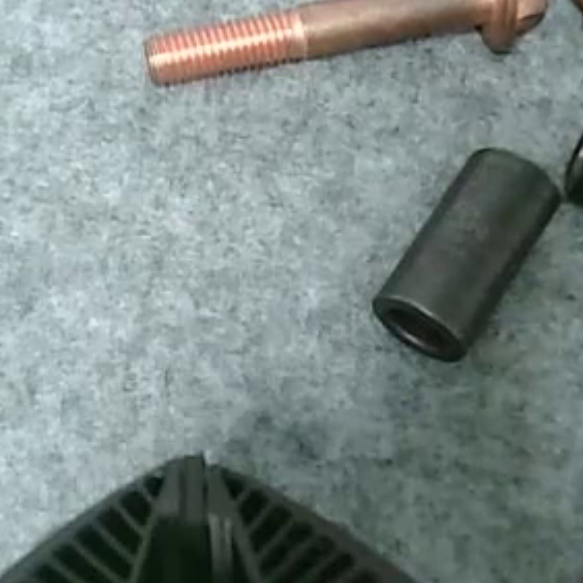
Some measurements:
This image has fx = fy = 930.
the black sleeve @ (464, 255) width across (cm):
1.8
the black sleeve @ (464, 255) end-to-end length (cm):
3.7
distance from camera to the black sleeve @ (464, 255) (cm):
15.4
